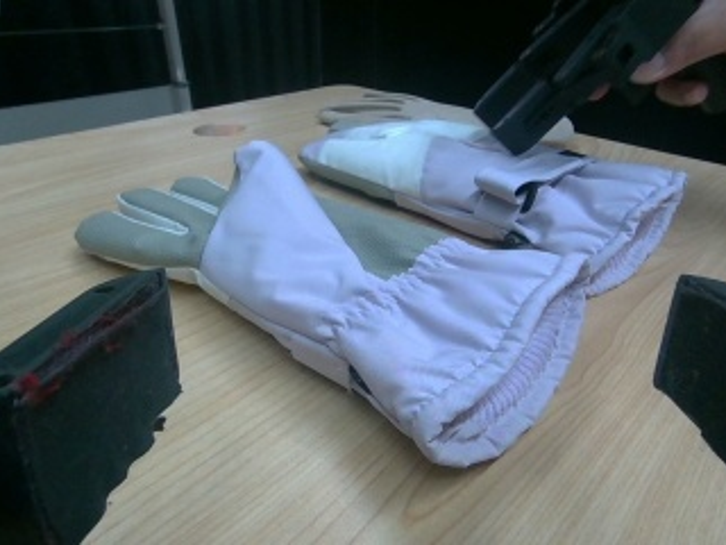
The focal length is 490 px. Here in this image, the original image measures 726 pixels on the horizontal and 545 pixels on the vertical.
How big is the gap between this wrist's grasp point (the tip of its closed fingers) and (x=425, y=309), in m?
0.061

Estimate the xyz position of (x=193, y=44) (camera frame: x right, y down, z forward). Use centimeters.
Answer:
(-36.1, -48.8, 105.4)

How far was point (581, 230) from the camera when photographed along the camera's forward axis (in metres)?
0.238

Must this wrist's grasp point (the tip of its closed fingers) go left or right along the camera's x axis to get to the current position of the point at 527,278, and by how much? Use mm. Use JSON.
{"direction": "right", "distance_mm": 49}

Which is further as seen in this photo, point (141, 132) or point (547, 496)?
point (141, 132)

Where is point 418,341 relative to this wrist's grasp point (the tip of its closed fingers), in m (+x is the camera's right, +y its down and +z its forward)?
(0.007, 0.016, 0.051)

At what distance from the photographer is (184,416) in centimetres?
17.2

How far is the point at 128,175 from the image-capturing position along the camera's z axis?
371 mm

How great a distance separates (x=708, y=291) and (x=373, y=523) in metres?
0.106

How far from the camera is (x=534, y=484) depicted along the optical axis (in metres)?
0.150

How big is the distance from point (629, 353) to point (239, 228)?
17.4 centimetres

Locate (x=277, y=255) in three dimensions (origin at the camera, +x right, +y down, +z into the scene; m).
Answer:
(-0.034, -0.007, 0.198)

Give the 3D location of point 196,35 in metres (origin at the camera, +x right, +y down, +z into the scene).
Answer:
(-0.355, -0.505, 1.049)

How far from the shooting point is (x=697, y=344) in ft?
0.259

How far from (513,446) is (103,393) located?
134 mm

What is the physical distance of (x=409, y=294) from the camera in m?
0.181

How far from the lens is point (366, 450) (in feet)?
0.527

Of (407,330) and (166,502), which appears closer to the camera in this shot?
(166,502)

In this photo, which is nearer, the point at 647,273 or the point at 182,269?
the point at 182,269

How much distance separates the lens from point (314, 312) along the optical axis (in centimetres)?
17.4

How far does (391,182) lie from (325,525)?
214mm

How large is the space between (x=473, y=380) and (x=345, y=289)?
0.188 ft

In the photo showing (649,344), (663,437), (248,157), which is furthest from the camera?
(248,157)

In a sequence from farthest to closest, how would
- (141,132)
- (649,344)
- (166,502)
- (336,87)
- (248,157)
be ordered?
(336,87), (141,132), (248,157), (649,344), (166,502)

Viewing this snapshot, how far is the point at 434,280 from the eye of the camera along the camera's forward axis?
0.187 meters

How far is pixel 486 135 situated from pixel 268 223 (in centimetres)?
17.9

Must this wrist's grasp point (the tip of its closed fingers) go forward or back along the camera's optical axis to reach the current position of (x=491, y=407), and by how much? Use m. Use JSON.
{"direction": "forward", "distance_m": 0.043}
